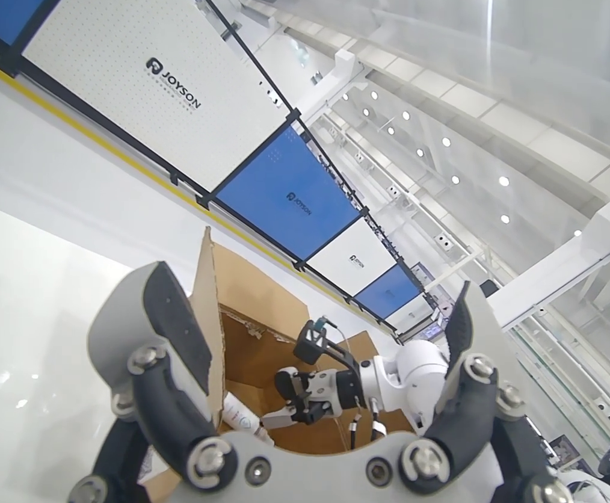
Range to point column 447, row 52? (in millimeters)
That's 5223 millimeters.
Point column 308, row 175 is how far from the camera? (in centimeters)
Estimated at 290.5 centimeters.
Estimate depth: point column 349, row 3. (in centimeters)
About 601.4 centimeters.
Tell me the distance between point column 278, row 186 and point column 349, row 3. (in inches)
~222.3 inches
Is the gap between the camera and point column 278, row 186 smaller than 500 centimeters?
Yes.
